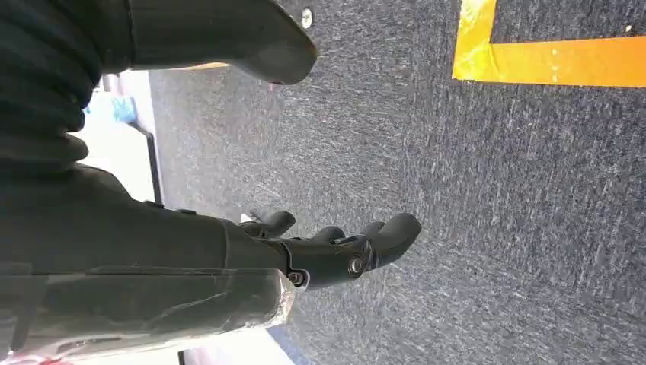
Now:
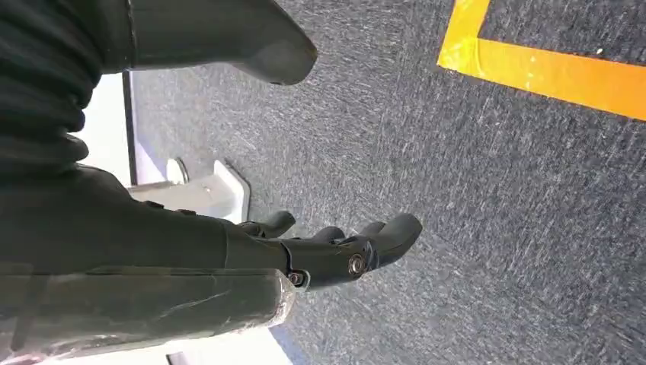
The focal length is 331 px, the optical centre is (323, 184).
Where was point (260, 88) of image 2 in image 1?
[278, 136]
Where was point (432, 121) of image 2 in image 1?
[457, 135]
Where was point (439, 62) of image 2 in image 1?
[455, 75]
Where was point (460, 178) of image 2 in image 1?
[500, 188]
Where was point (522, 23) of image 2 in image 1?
[535, 19]
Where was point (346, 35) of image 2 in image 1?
[355, 69]
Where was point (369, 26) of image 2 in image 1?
[377, 56]
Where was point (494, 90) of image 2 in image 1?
[518, 91]
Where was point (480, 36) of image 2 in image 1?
[492, 41]
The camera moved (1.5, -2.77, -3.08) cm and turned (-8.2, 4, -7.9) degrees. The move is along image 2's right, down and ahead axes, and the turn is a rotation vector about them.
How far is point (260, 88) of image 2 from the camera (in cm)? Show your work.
Match in image 1: (278, 136)
Lens distortion: small
Corrected for the turn = (278, 136) rotated by (8.2, -4, 7.9) degrees = (263, 78)
Disparity in y = 78 − 88 = -10 px
Pixels from centre = 78 − 184 = -106 px
Depth = (focal length × move down − pixels from centre × move ahead) ÷ disparity = (331 × (-2.77) − (-106) × (-3.08)) ÷ (-10) = (-916.87 − 326.48) ÷ (-10) = -1243.35 ÷ (-10) = 124.3 cm
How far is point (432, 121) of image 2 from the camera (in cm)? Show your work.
Match in image 1: (457, 135)
Lens distortion: small
Corrected for the turn = (457, 135) rotated by (8.2, -4, 7.9) degrees = (443, 105)
Disparity in y = 105 − 121 = -16 px
Pixels from centre = 105 − 184 = -79 px
Depth = (focal length × move down − pixels from centre × move ahead) ÷ disparity = (331 × (-2.77) − (-79) × (-3.08)) ÷ (-16) = (-916.87 − 243.32) ÷ (-16) = -1160.19 ÷ (-16) = 72.5 cm
